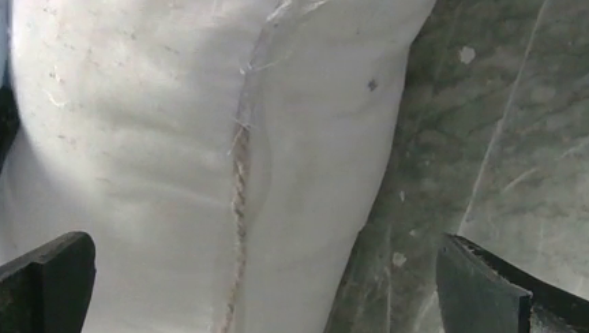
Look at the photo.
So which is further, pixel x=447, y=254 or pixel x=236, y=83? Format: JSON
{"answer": "pixel x=236, y=83"}
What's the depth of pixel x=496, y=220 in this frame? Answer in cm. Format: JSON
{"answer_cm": 22.6}
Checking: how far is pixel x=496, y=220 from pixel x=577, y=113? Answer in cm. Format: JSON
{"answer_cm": 4.9}
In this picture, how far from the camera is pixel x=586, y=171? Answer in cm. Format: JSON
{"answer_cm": 19.8}
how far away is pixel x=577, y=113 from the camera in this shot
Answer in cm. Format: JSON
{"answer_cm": 20.2}
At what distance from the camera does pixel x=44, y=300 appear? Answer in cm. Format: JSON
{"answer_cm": 11.7}
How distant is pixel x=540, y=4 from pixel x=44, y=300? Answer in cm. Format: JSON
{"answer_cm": 19.0}
